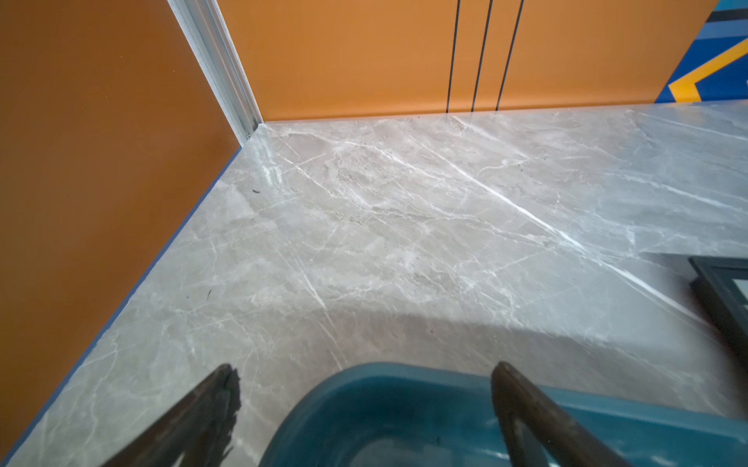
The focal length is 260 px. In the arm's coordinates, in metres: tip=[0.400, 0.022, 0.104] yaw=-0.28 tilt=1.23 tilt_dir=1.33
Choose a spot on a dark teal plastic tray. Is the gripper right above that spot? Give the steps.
Dark teal plastic tray: at (385, 414)
Spot straight below the gripper: (372, 409)
Gap right in the picture ≈ 0.006 m
Gap up in the picture ≈ 0.002 m
Picture right, in the arm's axes = (cos(yaw), sin(yaw)) = (cos(-0.28), sin(-0.28)) = (0.961, -0.276)
Picture up, in the arm's axes = (-sin(yaw), cos(yaw)) = (0.276, 0.961)
Move = gap right * picture right + gap up * picture up = 0.006 * (0.961, -0.276) + 0.002 * (0.276, 0.961) = (0.006, 0.000) m
Goal = tip + move = (0.400, 0.022) + (0.006, 0.000) = (0.406, 0.022) m
Distance to move = sqrt(0.006^2 + 0.000^2) = 0.006 m
Lined up (within 0.02 m)? 0.006 < 0.02, so yes
